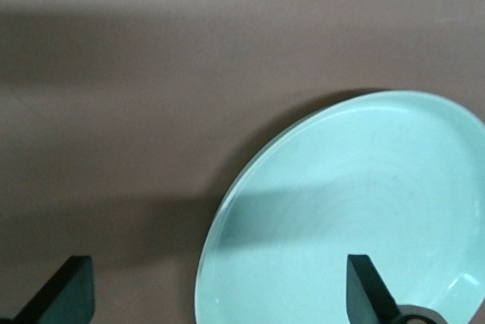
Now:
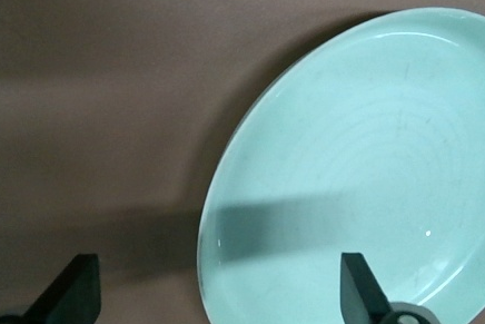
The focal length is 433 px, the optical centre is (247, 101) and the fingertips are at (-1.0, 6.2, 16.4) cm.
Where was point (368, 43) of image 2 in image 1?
[340, 117]
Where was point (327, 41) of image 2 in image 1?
[303, 118]
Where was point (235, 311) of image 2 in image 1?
out of view
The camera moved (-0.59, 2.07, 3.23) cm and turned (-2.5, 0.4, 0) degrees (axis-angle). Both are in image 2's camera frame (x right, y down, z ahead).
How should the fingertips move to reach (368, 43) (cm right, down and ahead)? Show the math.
Same point in image 1: (340, 117)
Lens distortion: small
With the camera's turn undone = (340, 117) rotated by (2.5, -0.4, 0) degrees = (337, 98)
Disparity in y = 98 - 43 = 55 px
Pixels from centre = 98 - 101 = -3 px
Depth = (focal length × move down - pixels from centre × move ahead) / disparity = (433 × 2.07 - (-3) × 3.23) / 55 = (896.31 - (-9.69)) / 55 = 906 / 55 = 16.5 cm
Right of the camera = (x - centre x) × depth / focal length = (368 - 247) × 16.5 / 433 = 4.6 cm
Down from the camera = (y - centre y) × depth / focal length = (43 - 101) × 16.5 / 433 = -2.2 cm
From the fingertips = (right, down, depth) - fingertips = (4.6, -2.2, 16.5) - (-1.0, 6.2, 16.4) = (5.6, -8.4, 0.1) cm
Would closing now pinch that exact spot? no
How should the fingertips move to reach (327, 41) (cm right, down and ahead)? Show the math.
Same point in image 1: (303, 118)
Lens distortion: small
With the camera's turn undone = (303, 118) rotated by (2.5, -0.4, 0) degrees = (300, 99)
Disparity in y = 99 - 41 = 58 px
Pixels from centre = 99 - 101 = -2 px
Depth = (focal length × move down - pixels from centre × move ahead) / disparity = (433 × 2.07 - (-2) × 3.23) / 58 = (896.31 - (-6.46)) / 58 = 902.77 / 58 = 15.6 cm
Right of the camera = (x - centre x) × depth / focal length = (327 - 247) × 15.6 / 433 = 2.9 cm
Down from the camera = (y - centre y) × depth / focal length = (41 - 101) × 15.6 / 433 = -2.2 cm
From the fingertips = (right, down, depth) - fingertips = (2.9, -2.2, 15.6) - (-1.0, 6.2, 16.4) = (3.9, -8.4, -0.8) cm
Would closing now pinch that exact spot? no
